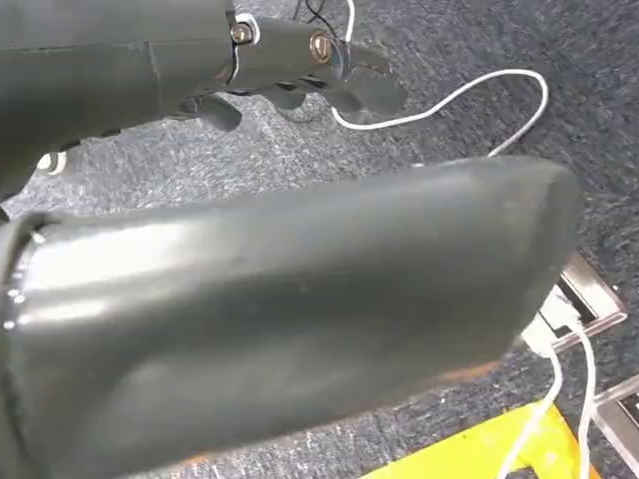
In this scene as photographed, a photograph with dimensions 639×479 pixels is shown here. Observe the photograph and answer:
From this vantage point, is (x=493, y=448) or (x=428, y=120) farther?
(x=428, y=120)

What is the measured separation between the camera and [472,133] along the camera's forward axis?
25.00 inches

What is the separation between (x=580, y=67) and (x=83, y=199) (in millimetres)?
936

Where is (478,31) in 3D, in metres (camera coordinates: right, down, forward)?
(0.253, -0.332, 0.695)

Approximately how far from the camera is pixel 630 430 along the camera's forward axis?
0.453 meters

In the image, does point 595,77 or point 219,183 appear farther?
point 219,183

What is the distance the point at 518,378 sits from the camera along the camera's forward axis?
516mm

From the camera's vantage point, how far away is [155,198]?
0.827 meters

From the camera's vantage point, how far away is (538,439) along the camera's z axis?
0.472m

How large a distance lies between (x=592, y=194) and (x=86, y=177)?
941 mm

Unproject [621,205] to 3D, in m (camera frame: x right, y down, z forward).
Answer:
(0.363, -0.041, 0.534)

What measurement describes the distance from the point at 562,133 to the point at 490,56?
0.567 feet

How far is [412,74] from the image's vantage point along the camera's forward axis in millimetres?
708

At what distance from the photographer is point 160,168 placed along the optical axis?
857mm

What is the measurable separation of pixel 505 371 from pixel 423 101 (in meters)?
0.413

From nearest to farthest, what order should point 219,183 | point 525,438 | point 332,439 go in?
point 525,438 → point 332,439 → point 219,183

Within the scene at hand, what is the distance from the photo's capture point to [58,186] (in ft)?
3.102

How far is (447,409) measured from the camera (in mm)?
531

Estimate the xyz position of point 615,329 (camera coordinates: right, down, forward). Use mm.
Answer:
(327, 100, 490)

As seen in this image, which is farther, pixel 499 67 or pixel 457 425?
pixel 499 67

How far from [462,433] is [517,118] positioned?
42.9 cm

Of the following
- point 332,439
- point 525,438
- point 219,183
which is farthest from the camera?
point 219,183

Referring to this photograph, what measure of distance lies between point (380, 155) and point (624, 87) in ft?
1.074
